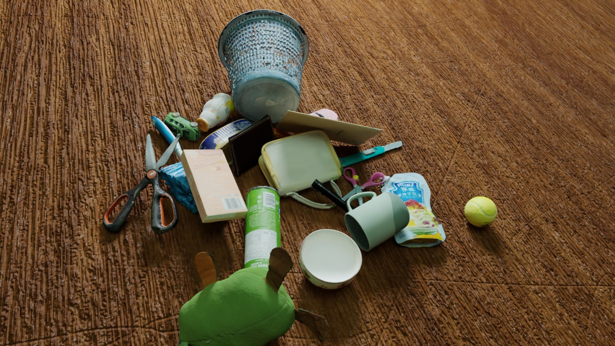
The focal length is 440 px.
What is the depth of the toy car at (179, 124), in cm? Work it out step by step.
Opposite edges: (165, 117), (200, 136)
Physical size across the line of sight ≈ 9.0 cm
Size in the image = √((200 - 165)² + (136 - 117)²) = 40 px
Distance from the camera = focal length · physical size / size in the image = 440 · 9.0 / 40 = 99.0 cm
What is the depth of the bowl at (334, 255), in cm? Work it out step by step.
Opposite edges: (298, 259), (362, 259)
Physical size across the line of sight ≈ 11.6 cm
Size in the image = 362 - 298 = 64 px
Distance from the camera = focal length · physical size / size in the image = 440 · 11.6 / 64 = 79.8 cm
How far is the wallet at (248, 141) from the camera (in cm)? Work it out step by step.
Opposite edges: (268, 115), (236, 175)
Physical size across the line of sight ≈ 14.9 cm
Size in the image = √((268 - 236)² + (175 - 115)²) = 68 px
Distance from the camera = focal length · physical size / size in the image = 440 · 14.9 / 68 = 96.4 cm
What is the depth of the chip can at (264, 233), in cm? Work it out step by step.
Opposite edges: (264, 186), (262, 269)
Physical size across the line of sight ≈ 15.2 cm
Size in the image = √((264 - 262)² + (269 - 186)²) = 83 px
Distance from the camera = focal length · physical size / size in the image = 440 · 15.2 / 83 = 80.6 cm
